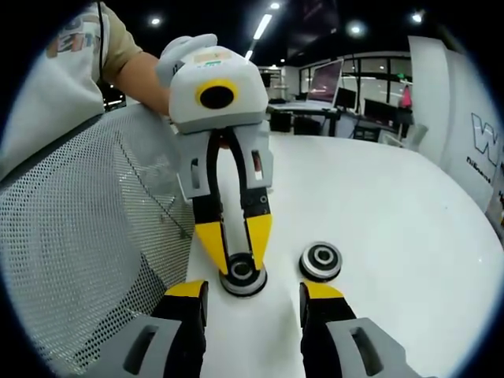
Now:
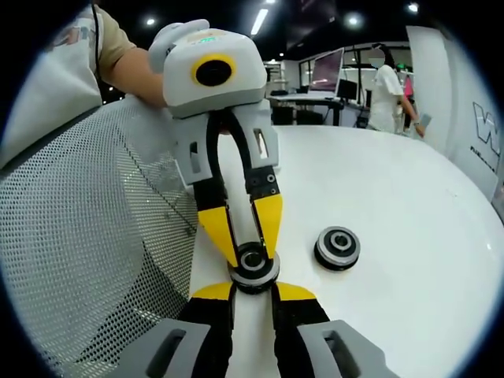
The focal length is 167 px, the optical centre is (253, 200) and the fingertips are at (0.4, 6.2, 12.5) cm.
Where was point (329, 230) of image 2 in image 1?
[314, 244]
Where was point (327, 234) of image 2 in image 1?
[312, 248]
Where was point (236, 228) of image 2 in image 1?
[229, 240]
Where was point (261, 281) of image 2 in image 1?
[248, 289]
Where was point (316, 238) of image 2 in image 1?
[302, 251]
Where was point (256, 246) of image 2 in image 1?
[245, 257]
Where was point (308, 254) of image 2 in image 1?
[293, 266]
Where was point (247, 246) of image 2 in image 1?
[237, 257]
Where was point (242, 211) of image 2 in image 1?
[235, 224]
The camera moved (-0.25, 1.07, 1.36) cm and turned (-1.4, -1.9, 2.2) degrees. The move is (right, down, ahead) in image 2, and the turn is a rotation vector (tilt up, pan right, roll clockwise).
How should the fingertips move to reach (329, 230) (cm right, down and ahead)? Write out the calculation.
Same point in image 1: (314, 244)
Lens distortion: small
Corrected for the turn = (314, 244) rotated by (1.4, 1.9, -2.2) degrees = (322, 238)
Shift in y = 238 - 230 = 8 px, too small to triangulate
Depth ≈ 14.1 cm
Right of the camera ≈ 7.0 cm
Down from the camera ≈ 2.8 cm
From the fingertips = (right, down, depth) - fingertips = (7.0, 2.8, 14.1) - (0.4, 6.2, 12.5) = (6.6, -3.4, 1.6) cm
Between the fingers? no
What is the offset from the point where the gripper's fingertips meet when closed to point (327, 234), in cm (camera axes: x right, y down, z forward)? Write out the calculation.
Same point in image 1: (312, 248)
Lens distortion: small
Corrected for the turn = (312, 248) rotated by (1.4, 1.9, -2.2) degrees = (320, 242)
Shift in y = 242 - 234 = 8 px, too small to triangulate
Depth ≈ 13.8 cm
Right of the camera ≈ 6.7 cm
Down from the camera ≈ 3.1 cm
From the fingertips = (right, down, depth) - fingertips = (6.7, 3.1, 13.8) - (0.4, 6.2, 12.5) = (6.3, -3.1, 1.3) cm
Between the fingers? no
